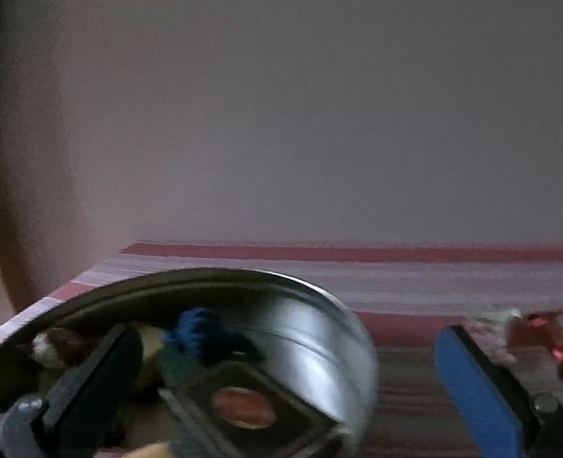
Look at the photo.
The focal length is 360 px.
**Question:** For my depth test, please say which of the spot at (217, 276) and the spot at (84, 453) is the farther object.
**Answer:** The spot at (217, 276)

**Question:** What's the range from the camera to the spot at (39, 357)? No need to be exact.
**Answer:** Approx. 0.20 metres

**Question:** Check whether the distance from the camera to the spot at (130, 137) exceeds 0.31 metres. Return a boolean.
**Answer:** True

**Question:** For my depth test, please say which of the spot at (21, 335) and the spot at (16, 237) is the farther object.
**Answer:** The spot at (16, 237)

